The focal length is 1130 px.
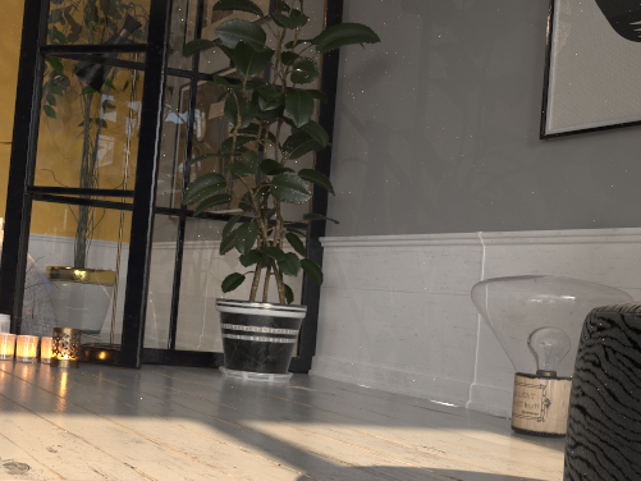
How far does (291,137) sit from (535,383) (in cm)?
178

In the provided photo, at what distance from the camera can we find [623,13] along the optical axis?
3411 millimetres

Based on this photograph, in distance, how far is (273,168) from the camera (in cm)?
435

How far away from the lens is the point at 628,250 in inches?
131

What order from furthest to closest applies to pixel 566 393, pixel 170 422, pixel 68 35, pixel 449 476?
pixel 68 35, pixel 566 393, pixel 170 422, pixel 449 476

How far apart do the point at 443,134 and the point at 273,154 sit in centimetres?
92

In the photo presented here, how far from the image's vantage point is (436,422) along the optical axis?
10.7 ft

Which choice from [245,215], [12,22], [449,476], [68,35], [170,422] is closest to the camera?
[449,476]

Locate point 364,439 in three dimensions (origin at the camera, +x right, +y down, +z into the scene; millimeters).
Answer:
(100, 468, 2683)

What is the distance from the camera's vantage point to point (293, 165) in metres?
4.93

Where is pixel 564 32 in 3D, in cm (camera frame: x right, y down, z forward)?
(76, -65, 364)

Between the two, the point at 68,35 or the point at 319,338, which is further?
the point at 319,338

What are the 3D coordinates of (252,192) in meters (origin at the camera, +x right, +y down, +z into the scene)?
(-0.26, -0.18, 4.28)

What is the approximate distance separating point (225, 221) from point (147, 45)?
2.95 feet

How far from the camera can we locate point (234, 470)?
202cm

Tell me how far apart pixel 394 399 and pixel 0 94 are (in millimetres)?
4022

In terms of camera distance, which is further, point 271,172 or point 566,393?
point 271,172

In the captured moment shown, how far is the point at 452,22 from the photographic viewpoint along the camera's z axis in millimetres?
4253

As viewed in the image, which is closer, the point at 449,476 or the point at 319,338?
the point at 449,476

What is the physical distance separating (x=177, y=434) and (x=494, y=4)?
86.8 inches

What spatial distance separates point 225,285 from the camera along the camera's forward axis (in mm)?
4430

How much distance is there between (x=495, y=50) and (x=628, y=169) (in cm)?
83

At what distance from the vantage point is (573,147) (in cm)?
358
